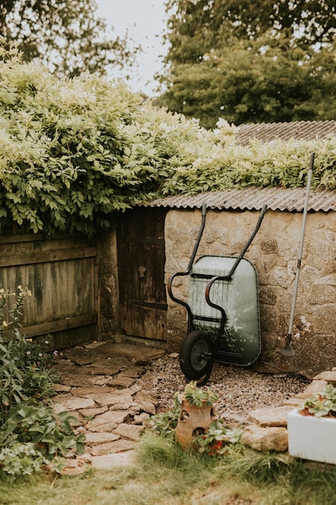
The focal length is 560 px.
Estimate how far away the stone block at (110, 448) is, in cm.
417.2
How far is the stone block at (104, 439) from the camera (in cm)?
433.6
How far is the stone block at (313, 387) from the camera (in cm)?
434.0
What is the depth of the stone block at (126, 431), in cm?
447.7
